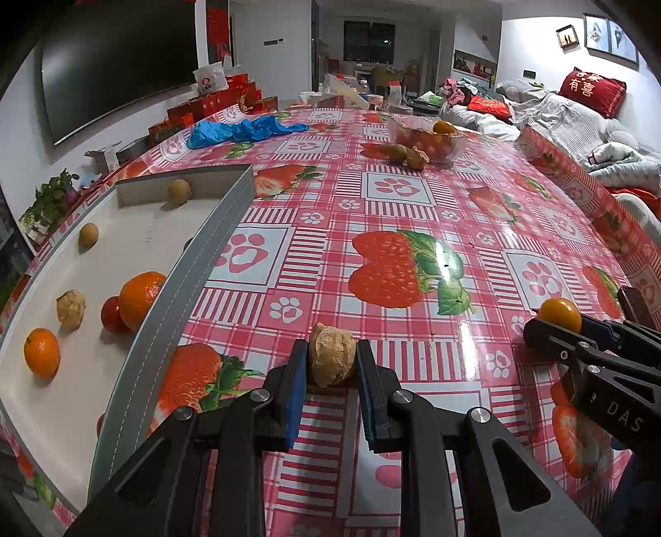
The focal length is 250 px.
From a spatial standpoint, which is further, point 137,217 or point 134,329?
point 137,217

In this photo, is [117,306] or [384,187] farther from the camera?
[384,187]

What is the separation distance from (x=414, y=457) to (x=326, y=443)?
0.206ft

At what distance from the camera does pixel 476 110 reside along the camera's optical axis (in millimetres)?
1631

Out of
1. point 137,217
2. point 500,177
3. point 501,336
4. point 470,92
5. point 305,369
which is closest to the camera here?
point 305,369

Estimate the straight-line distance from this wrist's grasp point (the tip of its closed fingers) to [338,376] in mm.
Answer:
26

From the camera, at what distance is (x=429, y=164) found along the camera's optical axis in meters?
0.317

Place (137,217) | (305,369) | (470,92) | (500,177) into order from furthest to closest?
(470,92)
(500,177)
(137,217)
(305,369)

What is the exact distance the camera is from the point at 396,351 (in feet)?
0.431

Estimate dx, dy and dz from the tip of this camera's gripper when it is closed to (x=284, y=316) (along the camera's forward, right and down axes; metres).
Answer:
(0.016, -0.028, -0.015)

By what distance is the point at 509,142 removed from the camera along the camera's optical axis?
496mm

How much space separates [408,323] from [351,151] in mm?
283

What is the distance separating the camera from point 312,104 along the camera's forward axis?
741mm

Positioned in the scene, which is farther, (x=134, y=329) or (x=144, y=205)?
(x=144, y=205)

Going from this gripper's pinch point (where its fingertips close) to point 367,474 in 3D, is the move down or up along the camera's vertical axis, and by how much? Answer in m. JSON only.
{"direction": "down", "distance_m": 0.050}

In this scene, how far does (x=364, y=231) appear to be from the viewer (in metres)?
0.202

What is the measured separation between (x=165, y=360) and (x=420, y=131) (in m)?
0.356

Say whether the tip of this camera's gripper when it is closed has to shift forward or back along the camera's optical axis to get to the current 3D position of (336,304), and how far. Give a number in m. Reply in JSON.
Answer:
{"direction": "forward", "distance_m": 0.022}

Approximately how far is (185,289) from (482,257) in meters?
0.219

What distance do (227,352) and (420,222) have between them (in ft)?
0.600

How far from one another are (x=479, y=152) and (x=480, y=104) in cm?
210.0

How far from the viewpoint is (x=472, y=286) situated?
0.532ft

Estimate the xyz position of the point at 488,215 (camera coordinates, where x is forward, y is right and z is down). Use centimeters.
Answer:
(23.1, 16.7, -7.2)

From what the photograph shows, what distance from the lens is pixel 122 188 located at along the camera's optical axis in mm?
227

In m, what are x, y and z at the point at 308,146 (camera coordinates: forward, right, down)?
(0.350, -0.037, -0.209)

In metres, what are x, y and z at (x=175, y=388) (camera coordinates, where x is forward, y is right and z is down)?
(0.111, -0.086, 0.058)

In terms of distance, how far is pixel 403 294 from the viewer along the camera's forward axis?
0.158 meters
